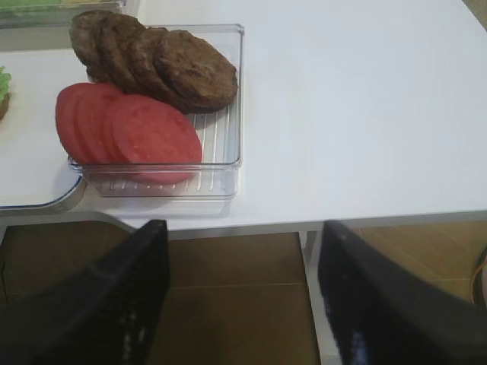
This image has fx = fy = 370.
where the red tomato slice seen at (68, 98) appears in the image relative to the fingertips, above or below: above
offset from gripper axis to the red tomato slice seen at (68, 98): 14 cm to the left, 1 cm up
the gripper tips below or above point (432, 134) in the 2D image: below
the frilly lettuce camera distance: 39 cm
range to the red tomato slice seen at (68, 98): 29 cm
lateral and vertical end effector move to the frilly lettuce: 24 cm to the left, 2 cm up
